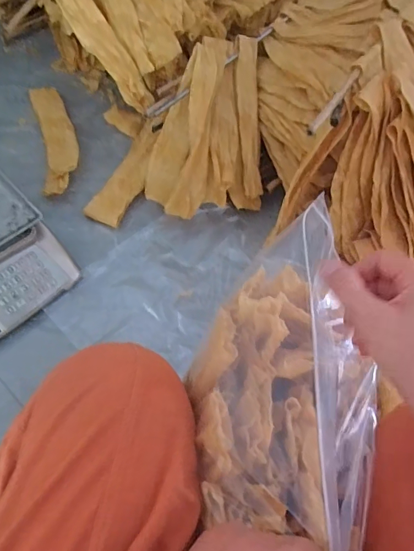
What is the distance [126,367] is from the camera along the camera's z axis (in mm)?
364

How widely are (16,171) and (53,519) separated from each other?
0.913 metres

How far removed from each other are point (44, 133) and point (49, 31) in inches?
17.94

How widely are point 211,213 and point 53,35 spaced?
0.796m

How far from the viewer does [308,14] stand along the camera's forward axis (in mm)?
949

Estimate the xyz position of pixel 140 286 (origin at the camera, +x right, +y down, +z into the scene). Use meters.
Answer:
(-0.134, 0.021, 0.840)

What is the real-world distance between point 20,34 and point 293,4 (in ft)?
2.603

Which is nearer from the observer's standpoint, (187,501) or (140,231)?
(187,501)

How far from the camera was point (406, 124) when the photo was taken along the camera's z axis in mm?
663

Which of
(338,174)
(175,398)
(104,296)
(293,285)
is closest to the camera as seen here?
(175,398)

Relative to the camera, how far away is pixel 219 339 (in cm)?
38.2

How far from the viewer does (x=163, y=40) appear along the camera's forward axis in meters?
0.903

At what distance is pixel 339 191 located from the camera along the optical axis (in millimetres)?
761

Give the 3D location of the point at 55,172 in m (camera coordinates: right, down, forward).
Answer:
(-0.334, -0.227, 0.927)

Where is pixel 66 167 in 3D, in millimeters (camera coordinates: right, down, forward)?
(-313, -241, 935)

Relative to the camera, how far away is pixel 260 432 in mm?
350

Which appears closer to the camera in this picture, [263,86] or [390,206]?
[390,206]

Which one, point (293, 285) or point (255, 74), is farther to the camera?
point (255, 74)

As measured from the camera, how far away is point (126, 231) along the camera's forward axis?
0.915 meters

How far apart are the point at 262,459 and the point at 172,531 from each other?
86 mm

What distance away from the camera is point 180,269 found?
2.811ft

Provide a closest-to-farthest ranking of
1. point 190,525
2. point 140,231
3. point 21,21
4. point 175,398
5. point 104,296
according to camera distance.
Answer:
point 190,525
point 175,398
point 104,296
point 140,231
point 21,21

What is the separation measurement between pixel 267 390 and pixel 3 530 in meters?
0.233
